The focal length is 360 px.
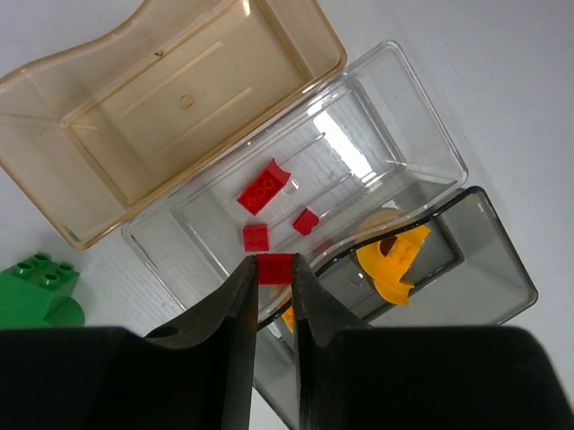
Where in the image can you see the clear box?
(377,116)

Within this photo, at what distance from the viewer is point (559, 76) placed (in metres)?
0.236

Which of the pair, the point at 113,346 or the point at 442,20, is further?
the point at 442,20

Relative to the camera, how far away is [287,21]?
214 millimetres

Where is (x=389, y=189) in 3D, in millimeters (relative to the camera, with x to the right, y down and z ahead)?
(69, -19, 242)

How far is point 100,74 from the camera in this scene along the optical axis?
8.46 inches

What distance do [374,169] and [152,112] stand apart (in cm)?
14.9

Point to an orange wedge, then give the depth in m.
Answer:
(395, 260), 0.234 m

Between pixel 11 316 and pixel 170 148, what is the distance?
13.9 centimetres

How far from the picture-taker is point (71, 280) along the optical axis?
230 millimetres

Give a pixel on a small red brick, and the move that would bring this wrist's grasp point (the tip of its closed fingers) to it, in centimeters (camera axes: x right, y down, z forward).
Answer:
[274,267], offset (0.0, 0.1, -0.6)

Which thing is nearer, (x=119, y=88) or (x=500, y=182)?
(x=119, y=88)

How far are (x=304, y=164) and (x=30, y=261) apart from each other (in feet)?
0.621

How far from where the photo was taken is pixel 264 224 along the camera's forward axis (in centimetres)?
23.9

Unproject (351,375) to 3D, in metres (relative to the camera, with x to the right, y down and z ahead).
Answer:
(0.005, 0.014, 0.031)

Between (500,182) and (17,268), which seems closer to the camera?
(17,268)

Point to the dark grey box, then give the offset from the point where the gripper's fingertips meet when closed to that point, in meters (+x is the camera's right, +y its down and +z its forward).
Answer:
(484, 269), offset (0.132, 0.014, 0.079)

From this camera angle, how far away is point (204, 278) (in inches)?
9.74

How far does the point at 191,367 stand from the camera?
4.7cm

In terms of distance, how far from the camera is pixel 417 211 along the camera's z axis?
0.186m

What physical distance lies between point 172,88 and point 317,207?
0.394 feet

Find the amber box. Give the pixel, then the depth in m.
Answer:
(161, 107), 0.222 m
